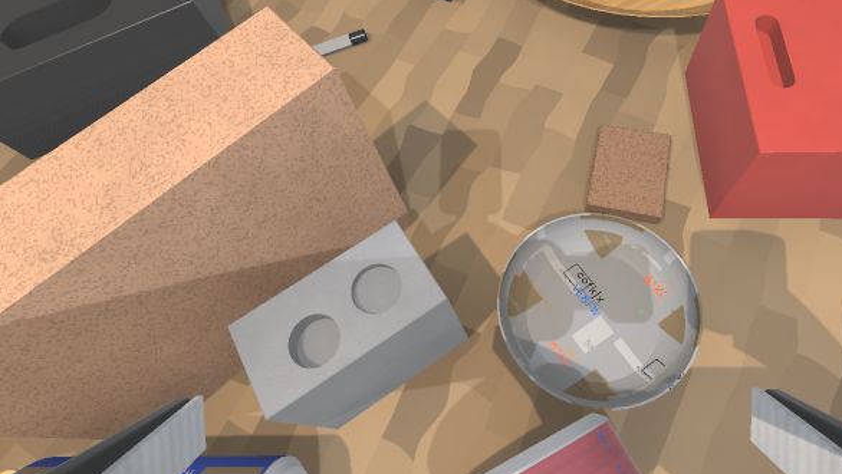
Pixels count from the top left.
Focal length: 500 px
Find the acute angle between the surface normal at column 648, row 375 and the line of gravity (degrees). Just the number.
42
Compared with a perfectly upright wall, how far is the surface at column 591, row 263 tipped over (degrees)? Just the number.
90
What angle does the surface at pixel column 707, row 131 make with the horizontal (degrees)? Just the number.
90
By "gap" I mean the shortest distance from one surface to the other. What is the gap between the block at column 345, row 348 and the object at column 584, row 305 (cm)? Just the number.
1.8
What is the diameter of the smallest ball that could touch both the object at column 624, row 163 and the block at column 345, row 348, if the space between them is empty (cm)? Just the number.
9.6
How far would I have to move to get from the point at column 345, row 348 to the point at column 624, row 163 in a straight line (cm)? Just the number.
18.7
